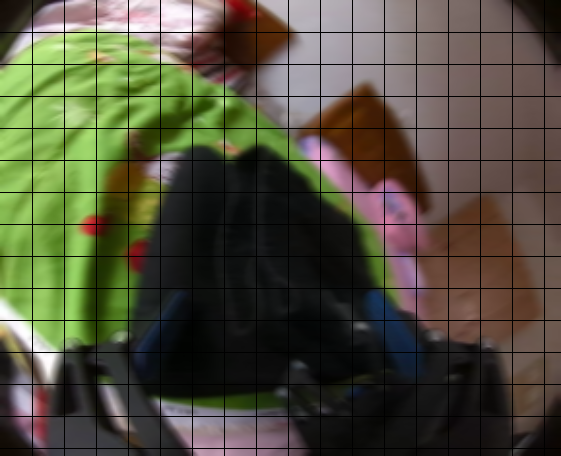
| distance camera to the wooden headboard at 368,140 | 1.518 meters |
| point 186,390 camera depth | 0.104 meters |
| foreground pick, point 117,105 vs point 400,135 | point 117,105 |
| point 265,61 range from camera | 1.167 meters |
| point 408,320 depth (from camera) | 0.075 meters |
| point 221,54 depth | 1.061 meters |
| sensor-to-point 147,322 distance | 0.073 meters |
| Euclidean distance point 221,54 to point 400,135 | 1.546 meters |
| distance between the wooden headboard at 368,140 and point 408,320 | 1.760 meters |
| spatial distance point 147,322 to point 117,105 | 0.221 meters |
